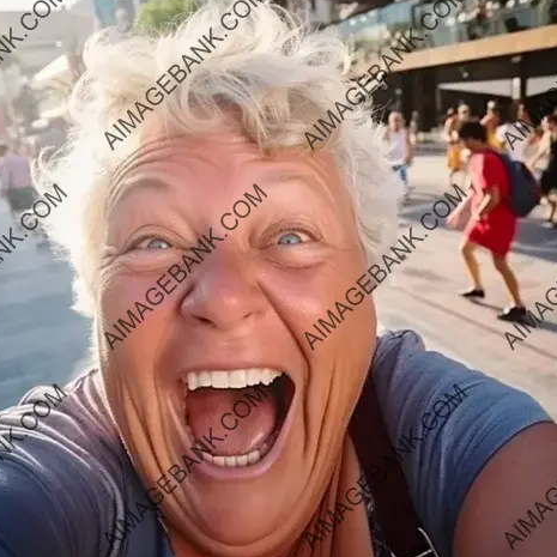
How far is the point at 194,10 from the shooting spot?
5.97 feet

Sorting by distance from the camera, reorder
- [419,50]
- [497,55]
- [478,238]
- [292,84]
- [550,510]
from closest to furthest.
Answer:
1. [550,510]
2. [292,84]
3. [478,238]
4. [497,55]
5. [419,50]

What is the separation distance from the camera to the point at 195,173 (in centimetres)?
132

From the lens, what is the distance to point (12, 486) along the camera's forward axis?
1105 millimetres

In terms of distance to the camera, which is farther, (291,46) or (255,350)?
(291,46)

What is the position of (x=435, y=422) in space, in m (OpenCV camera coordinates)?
(0.36, 0.33, 1.34)

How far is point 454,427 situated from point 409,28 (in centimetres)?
1657

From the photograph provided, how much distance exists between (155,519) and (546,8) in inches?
539

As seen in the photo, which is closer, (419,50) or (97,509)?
(97,509)

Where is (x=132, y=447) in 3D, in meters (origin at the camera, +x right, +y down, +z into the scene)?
(-0.34, 0.39, 1.31)

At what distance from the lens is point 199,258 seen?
4.39 feet

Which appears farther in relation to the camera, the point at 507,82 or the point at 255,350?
the point at 507,82

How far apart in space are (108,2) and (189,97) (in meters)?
56.0

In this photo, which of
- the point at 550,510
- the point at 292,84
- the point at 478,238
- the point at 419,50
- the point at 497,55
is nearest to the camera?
the point at 550,510

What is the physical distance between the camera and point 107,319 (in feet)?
4.30

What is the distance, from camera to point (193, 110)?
4.45ft

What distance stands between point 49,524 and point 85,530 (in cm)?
9

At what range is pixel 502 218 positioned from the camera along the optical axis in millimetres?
5357

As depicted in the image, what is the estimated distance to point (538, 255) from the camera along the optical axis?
7033mm

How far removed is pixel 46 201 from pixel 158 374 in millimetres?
1214

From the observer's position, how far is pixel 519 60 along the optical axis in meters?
15.2

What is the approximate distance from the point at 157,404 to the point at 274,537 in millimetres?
408

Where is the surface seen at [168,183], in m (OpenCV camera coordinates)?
(-0.25, -0.21, 1.31)
